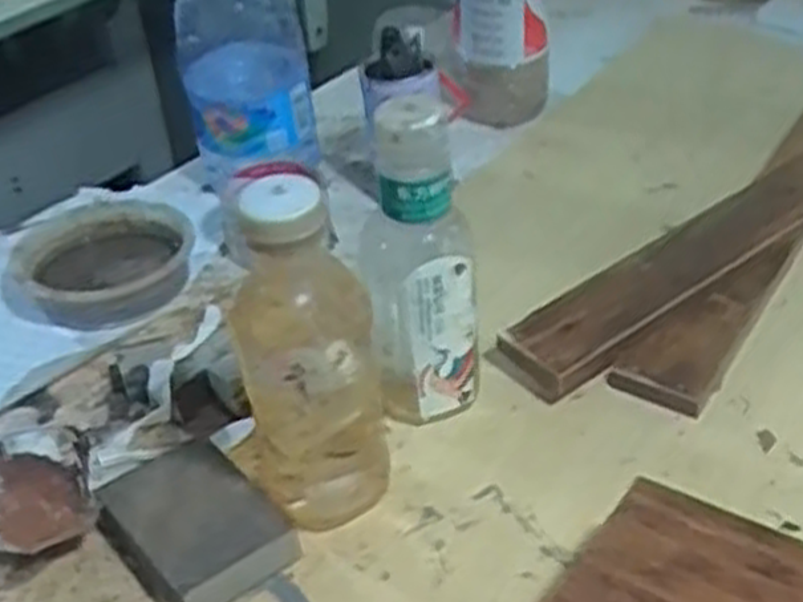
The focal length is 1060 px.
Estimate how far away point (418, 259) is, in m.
0.589
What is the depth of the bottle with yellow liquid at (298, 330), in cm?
55.4
